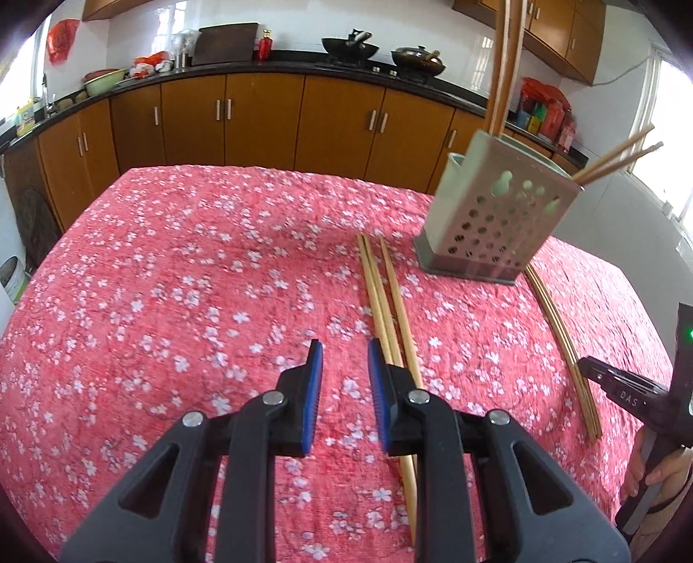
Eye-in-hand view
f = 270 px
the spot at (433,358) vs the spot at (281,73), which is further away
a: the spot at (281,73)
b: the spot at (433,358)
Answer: a
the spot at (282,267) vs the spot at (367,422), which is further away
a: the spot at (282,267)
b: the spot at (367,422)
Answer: a
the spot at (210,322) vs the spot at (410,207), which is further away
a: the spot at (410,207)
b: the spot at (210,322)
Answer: a
